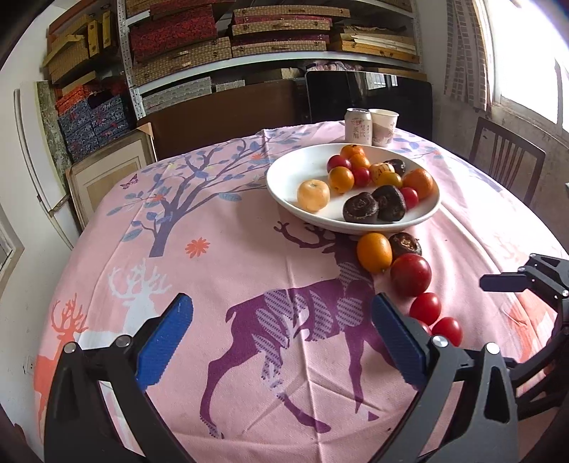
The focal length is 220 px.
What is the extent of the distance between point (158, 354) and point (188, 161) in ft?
1.700

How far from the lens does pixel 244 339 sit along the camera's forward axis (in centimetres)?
16.7

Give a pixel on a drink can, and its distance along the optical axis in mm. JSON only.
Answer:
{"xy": [358, 125], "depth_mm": 413}

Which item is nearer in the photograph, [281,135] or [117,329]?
[117,329]

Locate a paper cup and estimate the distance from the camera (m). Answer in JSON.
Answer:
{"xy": [384, 126], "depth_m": 0.417}

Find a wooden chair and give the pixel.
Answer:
[505, 160]

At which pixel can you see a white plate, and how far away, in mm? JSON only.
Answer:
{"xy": [285, 178], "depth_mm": 323}

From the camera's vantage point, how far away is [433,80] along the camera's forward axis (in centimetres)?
98.6

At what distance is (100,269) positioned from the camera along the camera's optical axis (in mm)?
236

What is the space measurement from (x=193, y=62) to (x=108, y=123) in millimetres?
622

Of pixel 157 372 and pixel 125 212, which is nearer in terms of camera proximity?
pixel 157 372

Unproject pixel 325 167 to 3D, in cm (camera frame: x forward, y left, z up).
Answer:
(36.7, -7.7, 11.8)

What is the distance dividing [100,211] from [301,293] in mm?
481

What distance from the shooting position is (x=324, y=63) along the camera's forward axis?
1008 millimetres

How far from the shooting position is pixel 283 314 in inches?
7.21

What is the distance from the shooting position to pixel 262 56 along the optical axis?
2.874 ft

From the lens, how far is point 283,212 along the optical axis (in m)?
0.285

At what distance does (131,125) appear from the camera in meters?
0.926

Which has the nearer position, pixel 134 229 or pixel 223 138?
pixel 134 229

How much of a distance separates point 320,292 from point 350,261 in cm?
4.8

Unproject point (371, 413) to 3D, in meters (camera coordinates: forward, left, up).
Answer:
(0.106, -0.063, -0.126)
